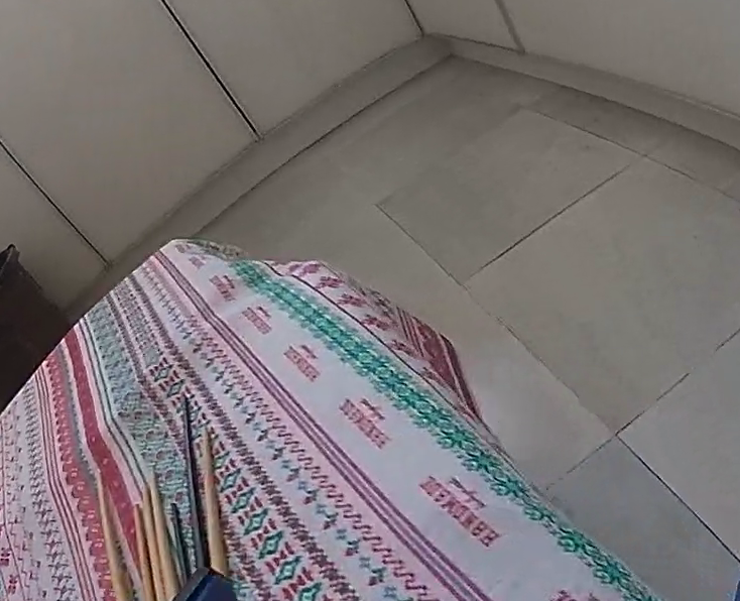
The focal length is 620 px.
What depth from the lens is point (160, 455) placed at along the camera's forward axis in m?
0.35

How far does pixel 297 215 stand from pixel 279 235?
51 mm

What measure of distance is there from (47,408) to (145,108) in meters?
0.81

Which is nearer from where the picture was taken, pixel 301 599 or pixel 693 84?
pixel 301 599

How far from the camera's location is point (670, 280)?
1.883ft

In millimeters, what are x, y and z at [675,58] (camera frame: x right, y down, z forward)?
(328, -289, 609)

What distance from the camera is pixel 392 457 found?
0.823ft

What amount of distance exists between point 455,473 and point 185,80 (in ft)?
3.64

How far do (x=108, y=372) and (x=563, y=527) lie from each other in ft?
1.23

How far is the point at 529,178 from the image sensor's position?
2.710 ft

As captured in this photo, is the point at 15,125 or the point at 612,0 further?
the point at 15,125

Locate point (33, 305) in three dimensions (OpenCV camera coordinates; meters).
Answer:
(-0.607, -0.015, 1.001)

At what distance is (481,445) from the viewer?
9.65 inches

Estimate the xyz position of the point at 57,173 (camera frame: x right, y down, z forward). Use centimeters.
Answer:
(-62.8, -26.9, 111.6)

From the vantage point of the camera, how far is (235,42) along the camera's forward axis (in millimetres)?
1135

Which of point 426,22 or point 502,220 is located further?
point 426,22

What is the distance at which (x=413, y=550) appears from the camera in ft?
0.70

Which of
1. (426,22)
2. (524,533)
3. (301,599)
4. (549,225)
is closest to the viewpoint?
(524,533)

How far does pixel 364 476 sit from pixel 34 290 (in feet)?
3.24

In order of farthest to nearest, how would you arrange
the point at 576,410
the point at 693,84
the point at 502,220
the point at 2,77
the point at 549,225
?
the point at 2,77 → the point at 502,220 → the point at 549,225 → the point at 693,84 → the point at 576,410

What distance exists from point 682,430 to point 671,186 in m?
0.34

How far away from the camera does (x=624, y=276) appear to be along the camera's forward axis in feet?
2.00

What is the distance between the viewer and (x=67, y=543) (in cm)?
34.8
